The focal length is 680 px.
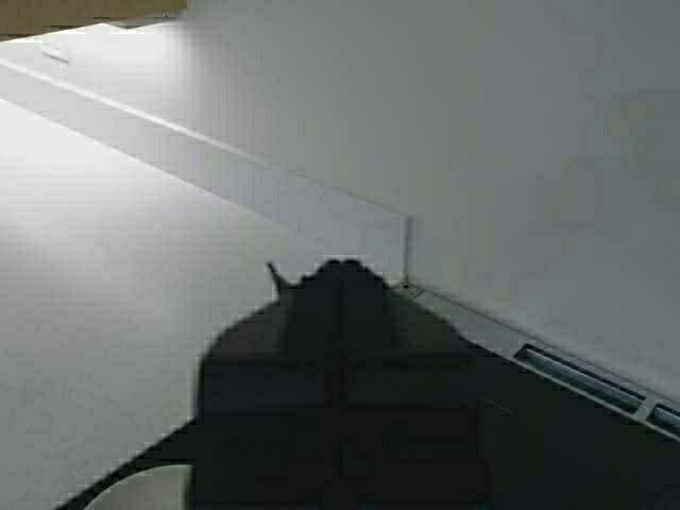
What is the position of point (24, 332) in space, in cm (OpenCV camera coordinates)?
(-41.9, 11.4, 82.5)

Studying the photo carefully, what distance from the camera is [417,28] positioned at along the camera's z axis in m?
0.79

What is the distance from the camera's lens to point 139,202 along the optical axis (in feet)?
3.69

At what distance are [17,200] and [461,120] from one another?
0.77 m

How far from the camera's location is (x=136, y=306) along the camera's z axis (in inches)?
34.35

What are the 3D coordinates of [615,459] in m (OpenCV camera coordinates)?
(0.250, 0.225, 0.691)

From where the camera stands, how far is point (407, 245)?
919mm

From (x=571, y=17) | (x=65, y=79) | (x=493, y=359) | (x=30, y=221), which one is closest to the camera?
(x=571, y=17)

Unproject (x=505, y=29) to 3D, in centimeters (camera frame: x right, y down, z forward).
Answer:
(14.4, -22.4, 72.3)

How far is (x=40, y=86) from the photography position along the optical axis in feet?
4.66

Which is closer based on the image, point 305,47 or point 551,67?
point 551,67

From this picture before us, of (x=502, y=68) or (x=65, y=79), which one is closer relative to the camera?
(x=502, y=68)

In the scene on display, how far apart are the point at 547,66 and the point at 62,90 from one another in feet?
3.45

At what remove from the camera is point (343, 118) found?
35.89 inches

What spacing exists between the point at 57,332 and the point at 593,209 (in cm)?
64.4

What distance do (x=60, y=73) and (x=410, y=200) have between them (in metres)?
0.87

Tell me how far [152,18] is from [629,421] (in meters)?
0.87

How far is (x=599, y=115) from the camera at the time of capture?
0.69 m

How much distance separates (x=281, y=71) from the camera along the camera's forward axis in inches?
37.67

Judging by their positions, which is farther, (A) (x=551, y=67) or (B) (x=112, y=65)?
(B) (x=112, y=65)

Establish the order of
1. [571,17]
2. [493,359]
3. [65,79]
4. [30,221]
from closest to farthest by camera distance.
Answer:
1. [571,17]
2. [493,359]
3. [30,221]
4. [65,79]

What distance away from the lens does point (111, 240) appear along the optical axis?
3.329 feet

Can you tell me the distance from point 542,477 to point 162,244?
628 mm
